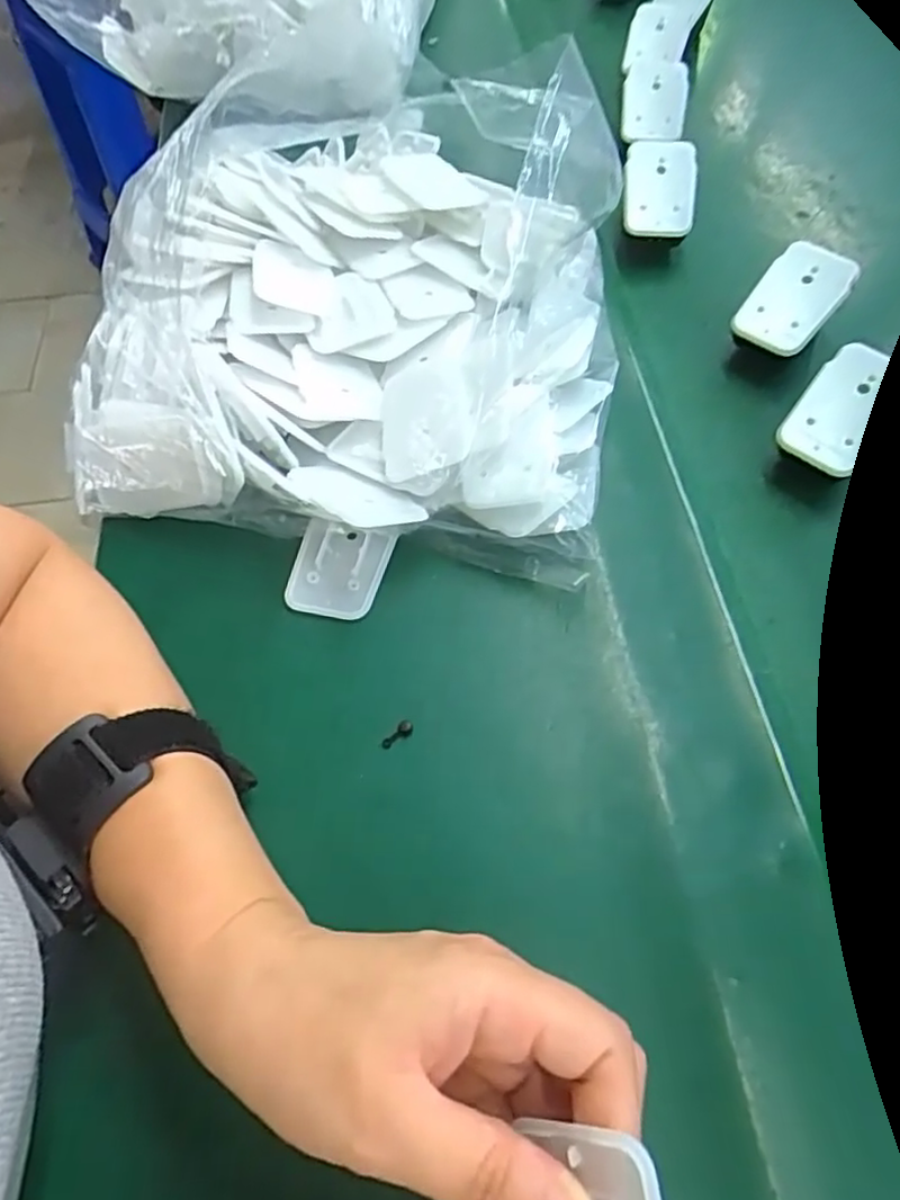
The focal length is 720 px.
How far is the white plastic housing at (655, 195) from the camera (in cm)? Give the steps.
Opposite edges: (659, 141), (659, 239)
True span ≈ 6.0 cm
Apparent span = 239 − 141 = 98 px
Distance = focal length × true span / apparent span = 720 × 6.0 / 98 = 44.1 cm
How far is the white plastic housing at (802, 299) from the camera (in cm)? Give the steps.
Opposite edges: (830, 251), (759, 348)
True span ≈ 6.6 cm
Apparent span = √((830 − 759)² + (348 − 251)²) = 120 px
Distance = focal length × true span / apparent span = 720 × 6.6 / 120 = 39.6 cm
